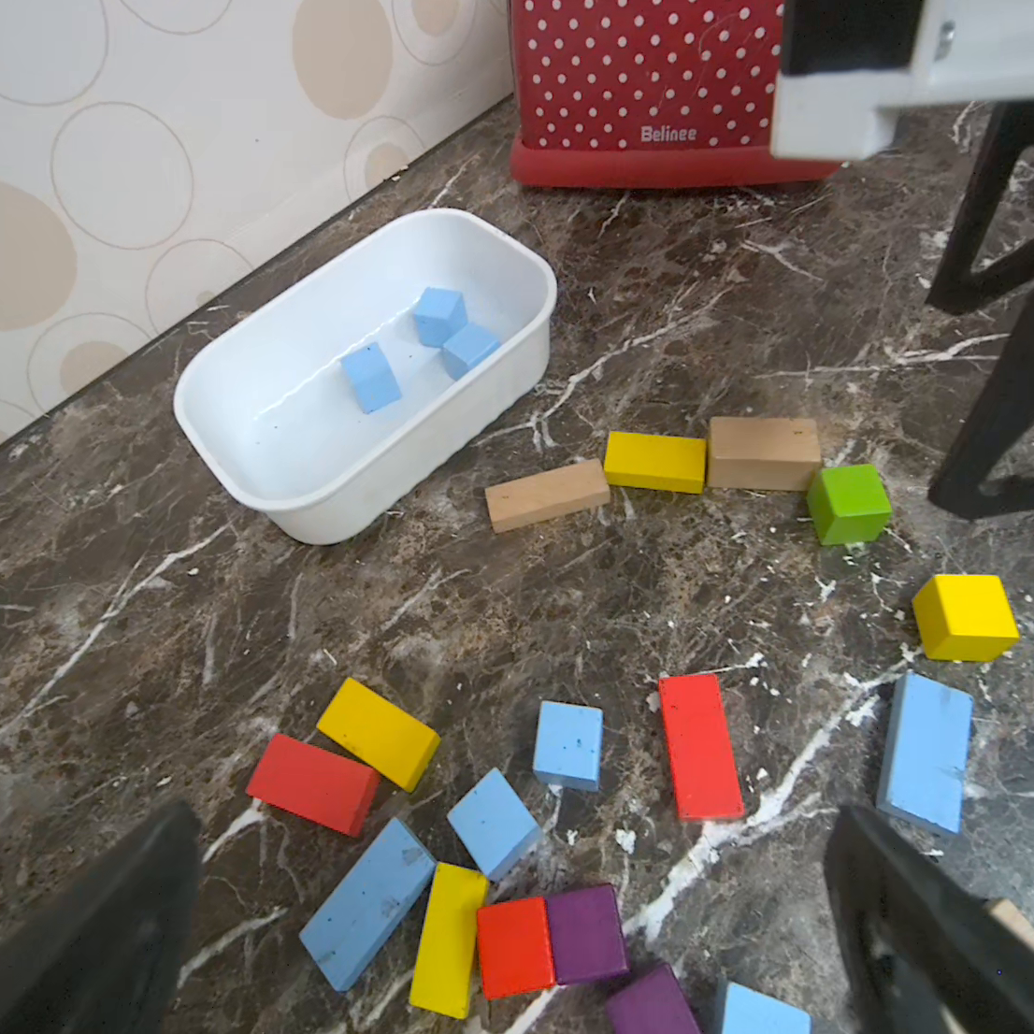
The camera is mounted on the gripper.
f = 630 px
In the real world, how wide is the blue cube? -> It's about 1.2 inches across.
Which of the two, the white bin or the blue cube, is further from the camera? -> The white bin is farther.
